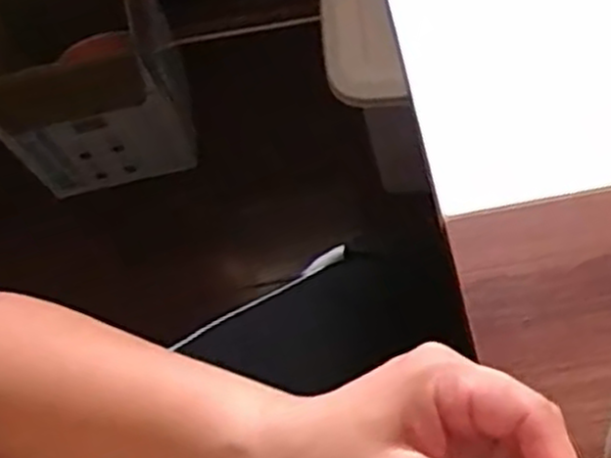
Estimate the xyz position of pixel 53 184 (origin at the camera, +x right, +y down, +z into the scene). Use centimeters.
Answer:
(-38.7, -7.0, 124.5)

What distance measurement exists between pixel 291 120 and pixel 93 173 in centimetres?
36.0

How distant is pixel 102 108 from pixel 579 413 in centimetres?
85.6

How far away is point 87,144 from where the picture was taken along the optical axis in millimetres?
1161

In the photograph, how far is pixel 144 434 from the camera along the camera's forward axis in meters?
0.339

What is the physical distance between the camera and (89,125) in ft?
3.681

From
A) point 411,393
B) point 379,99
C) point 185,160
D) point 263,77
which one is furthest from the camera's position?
point 263,77

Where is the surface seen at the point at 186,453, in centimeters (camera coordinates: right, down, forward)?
(-4.8, 9.2, 32.7)

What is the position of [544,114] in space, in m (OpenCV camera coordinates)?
(0.205, -0.098, 0.649)

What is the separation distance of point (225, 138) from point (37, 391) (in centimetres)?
108.9

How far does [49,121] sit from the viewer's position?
1089 mm

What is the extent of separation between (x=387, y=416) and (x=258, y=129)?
1163 mm

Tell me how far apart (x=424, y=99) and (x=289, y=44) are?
812 millimetres

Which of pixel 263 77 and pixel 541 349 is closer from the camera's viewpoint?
pixel 541 349

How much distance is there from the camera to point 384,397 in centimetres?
28.7

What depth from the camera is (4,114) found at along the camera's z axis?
1.065 metres

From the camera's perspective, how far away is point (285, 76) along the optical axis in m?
1.385

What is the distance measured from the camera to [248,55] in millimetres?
1377

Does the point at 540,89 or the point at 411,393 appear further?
the point at 540,89

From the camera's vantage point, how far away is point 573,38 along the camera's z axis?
2.048 ft

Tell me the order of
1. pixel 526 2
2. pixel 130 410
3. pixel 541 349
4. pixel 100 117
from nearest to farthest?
pixel 130 410 → pixel 541 349 → pixel 526 2 → pixel 100 117

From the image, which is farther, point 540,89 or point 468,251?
point 540,89

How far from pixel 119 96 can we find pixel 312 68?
417 mm
